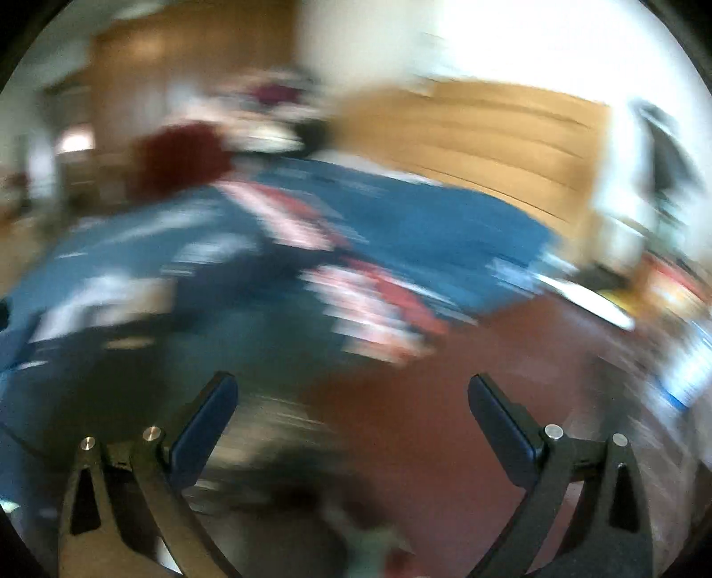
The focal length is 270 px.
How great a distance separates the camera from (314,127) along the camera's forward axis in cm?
147.2

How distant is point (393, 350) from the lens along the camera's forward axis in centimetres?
47.5

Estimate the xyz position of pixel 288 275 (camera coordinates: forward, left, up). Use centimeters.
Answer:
(66.3, 15.6, 6.0)

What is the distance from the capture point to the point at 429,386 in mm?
414

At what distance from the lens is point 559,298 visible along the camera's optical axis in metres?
0.610

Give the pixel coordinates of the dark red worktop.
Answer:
[426,422]

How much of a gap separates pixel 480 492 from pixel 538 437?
0.306m

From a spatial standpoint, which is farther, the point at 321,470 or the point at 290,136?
the point at 290,136

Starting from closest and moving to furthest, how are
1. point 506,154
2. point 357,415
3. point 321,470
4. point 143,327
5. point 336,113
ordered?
point 321,470
point 357,415
point 143,327
point 506,154
point 336,113

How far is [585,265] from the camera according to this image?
568 mm

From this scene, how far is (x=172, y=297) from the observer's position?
580 millimetres

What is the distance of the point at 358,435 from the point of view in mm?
346

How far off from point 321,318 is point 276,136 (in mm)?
1547

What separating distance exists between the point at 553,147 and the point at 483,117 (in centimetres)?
28.9

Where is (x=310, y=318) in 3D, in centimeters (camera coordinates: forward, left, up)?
(53.8, 8.1, -3.6)

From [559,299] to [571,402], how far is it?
1.179ft

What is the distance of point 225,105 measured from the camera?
4.776 feet

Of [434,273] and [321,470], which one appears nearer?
[321,470]
